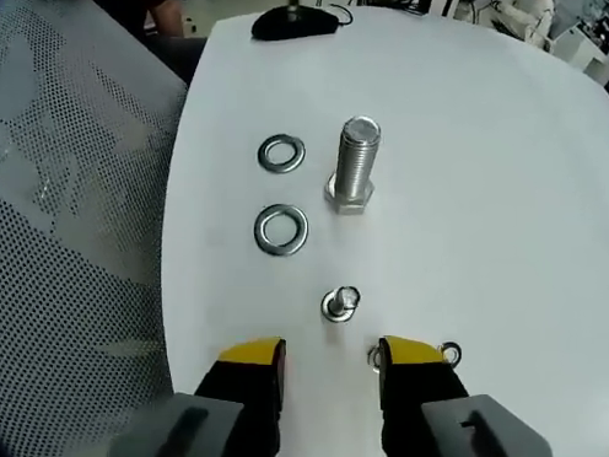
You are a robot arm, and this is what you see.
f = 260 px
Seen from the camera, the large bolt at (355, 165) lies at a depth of 12.8 centimeters.
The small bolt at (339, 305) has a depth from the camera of 14.3 centimeters.
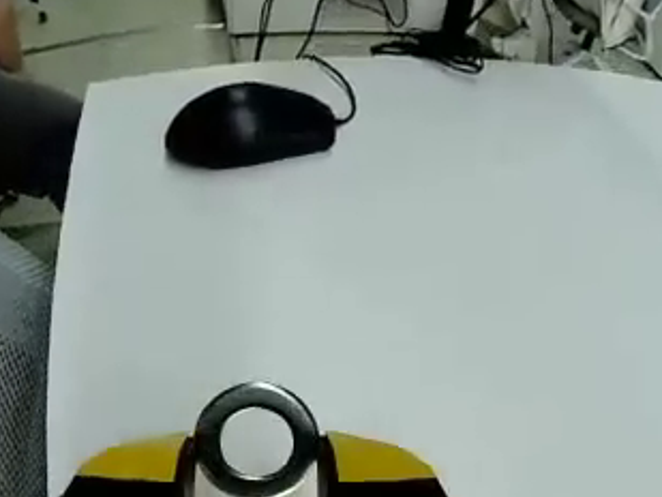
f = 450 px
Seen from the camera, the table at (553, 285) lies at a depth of 26.3 centimeters.
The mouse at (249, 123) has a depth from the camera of 27.4 centimeters.
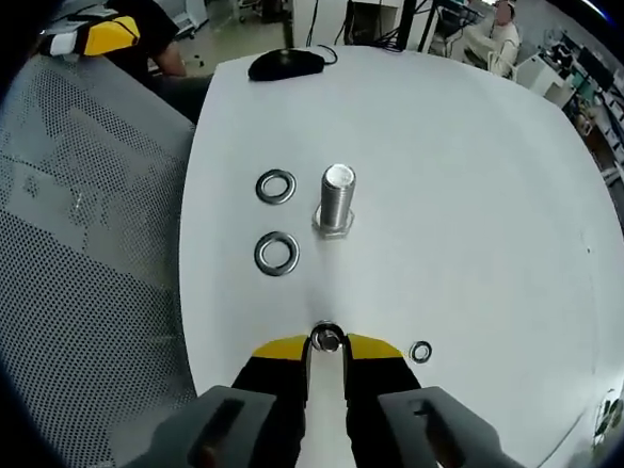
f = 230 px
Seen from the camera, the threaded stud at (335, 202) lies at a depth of 13.3 centimeters.
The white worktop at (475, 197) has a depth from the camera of 19.1 centimeters.
